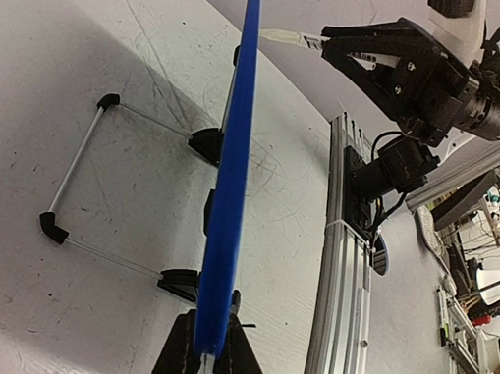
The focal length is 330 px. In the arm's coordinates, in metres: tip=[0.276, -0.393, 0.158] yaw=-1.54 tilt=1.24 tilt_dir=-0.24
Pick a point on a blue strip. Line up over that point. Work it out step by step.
Blue strip: at (228, 210)
Where the gripper would land: (70, 348)
Offset right in the picture ≈ -0.027 m, after correcting for the viewing angle (in raw pixels, the point is right of the landing spot)
Offset up in the picture ≈ 0.012 m
Picture right, in the arm's axes = (cos(yaw), sin(yaw)) = (cos(-1.54), sin(-1.54)) = (0.031, -1.000)
Picture up, in the arm's axes = (-sin(yaw), cos(yaw)) = (1.000, 0.031)
Move = offset right * picture right + offset up * picture up = -0.027 * (0.031, -1.000) + 0.012 * (1.000, 0.031) = (0.011, 0.027) m
Target = tip + move = (0.276, -0.393) + (0.011, 0.027) = (0.287, -0.366) m
Length of the move = sqrt(0.011^2 + 0.027^2) = 0.029 m
Lined up to begin with (within 0.02 m)? 0.029 >= 0.02, so no
